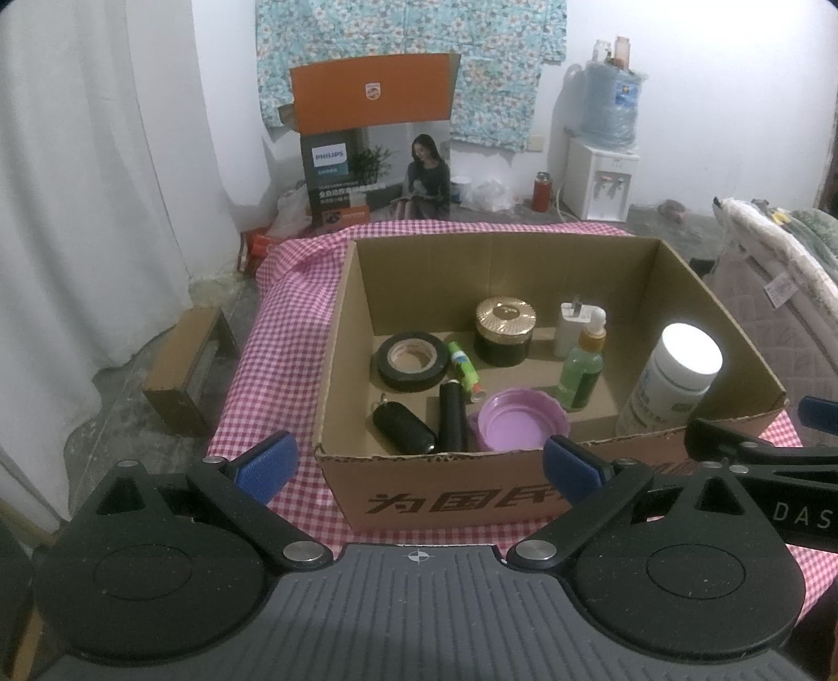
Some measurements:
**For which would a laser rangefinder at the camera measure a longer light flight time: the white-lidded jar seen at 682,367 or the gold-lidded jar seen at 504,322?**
the gold-lidded jar

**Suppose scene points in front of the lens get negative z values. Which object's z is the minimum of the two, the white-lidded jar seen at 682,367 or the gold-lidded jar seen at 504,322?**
the gold-lidded jar

